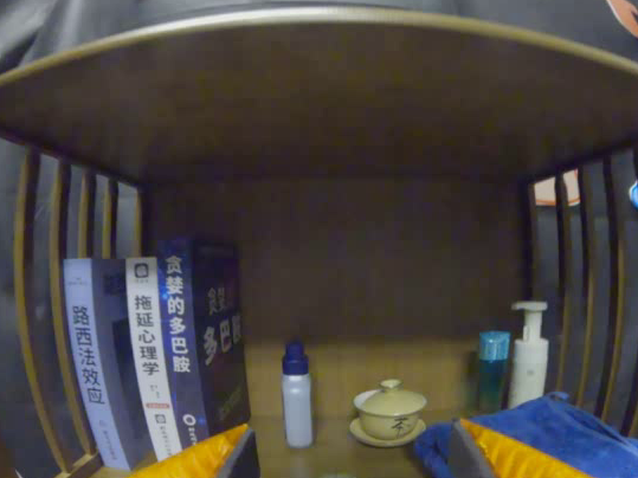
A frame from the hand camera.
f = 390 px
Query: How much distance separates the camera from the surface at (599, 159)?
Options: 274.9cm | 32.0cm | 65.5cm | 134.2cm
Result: 32.0cm
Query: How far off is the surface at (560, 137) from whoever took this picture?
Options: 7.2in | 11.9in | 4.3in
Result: 11.9in
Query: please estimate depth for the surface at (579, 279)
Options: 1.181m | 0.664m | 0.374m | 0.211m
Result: 0.374m
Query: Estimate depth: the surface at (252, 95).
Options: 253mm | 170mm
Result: 253mm
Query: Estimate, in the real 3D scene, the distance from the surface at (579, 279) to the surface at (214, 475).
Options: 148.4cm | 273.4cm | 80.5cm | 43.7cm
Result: 43.7cm
